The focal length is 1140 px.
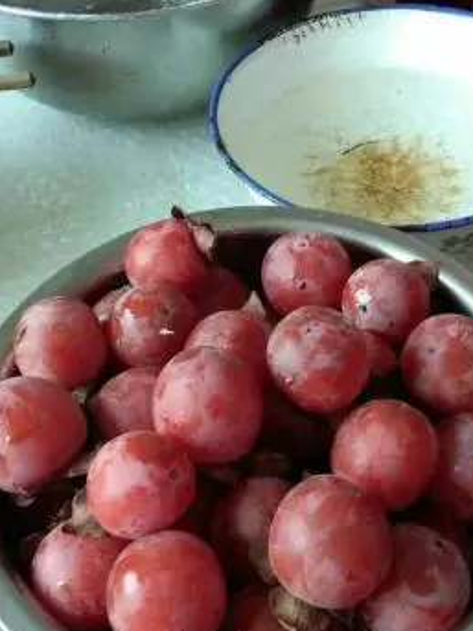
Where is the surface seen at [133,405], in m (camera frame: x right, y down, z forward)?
(-0.05, 0.04, 0.53)

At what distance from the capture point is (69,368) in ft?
1.78

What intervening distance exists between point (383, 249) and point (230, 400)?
159 millimetres

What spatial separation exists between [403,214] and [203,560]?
36 cm

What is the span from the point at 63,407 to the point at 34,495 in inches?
1.7

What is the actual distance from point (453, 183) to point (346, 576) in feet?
1.35

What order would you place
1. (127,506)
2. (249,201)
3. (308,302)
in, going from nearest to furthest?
(127,506)
(308,302)
(249,201)

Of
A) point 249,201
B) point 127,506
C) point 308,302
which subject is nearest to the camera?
point 127,506

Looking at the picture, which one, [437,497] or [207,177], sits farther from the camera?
[207,177]

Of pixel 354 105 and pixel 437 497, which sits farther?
pixel 354 105

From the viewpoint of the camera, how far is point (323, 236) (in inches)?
23.3

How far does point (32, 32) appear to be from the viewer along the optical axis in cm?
78

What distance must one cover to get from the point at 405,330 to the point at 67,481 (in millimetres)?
175

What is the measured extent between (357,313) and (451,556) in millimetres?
133

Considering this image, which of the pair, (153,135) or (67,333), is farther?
(153,135)

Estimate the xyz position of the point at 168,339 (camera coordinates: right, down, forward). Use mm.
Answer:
(-33, 11, 553)

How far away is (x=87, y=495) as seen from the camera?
49cm

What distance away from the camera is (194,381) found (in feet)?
1.60

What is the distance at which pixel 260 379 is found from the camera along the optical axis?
1.72 feet

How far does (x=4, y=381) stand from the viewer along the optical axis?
524mm

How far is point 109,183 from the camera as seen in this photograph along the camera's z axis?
0.82 m

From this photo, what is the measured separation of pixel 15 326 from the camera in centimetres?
57

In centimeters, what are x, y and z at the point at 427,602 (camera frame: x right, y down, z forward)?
(8, 11, 45)
